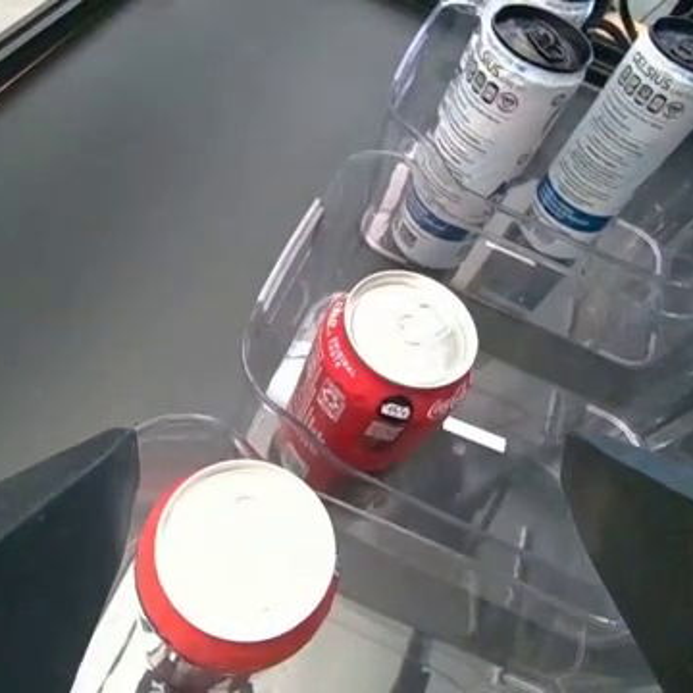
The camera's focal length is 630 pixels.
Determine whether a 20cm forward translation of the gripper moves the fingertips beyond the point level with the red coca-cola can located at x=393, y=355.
Yes.
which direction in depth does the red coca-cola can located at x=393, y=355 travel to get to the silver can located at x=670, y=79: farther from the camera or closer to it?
Farther.
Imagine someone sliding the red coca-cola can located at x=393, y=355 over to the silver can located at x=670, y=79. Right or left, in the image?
Right.
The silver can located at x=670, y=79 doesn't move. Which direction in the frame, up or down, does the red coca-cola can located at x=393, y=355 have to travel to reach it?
Up.
